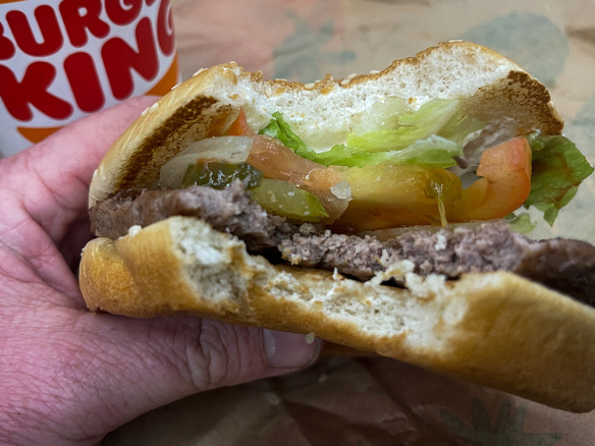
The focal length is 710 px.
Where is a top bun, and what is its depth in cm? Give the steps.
Pixel: (321, 107)
Edge pixels: (105, 156), (533, 78)
Span in pixels = sqrt((533 - 105)^2 + (156 - 78)^2) = 435 px
Physical span ≈ 10.1 cm
Distance = focal length * physical span / span in pixels = 710 * 10.1 / 435 = 16.5 cm
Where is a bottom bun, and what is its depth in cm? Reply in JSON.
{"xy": [370, 311], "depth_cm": 13.6}
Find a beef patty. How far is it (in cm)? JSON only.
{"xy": [379, 255], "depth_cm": 14.3}
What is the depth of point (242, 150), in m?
0.15
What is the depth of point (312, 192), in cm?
15.5
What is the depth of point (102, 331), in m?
0.17
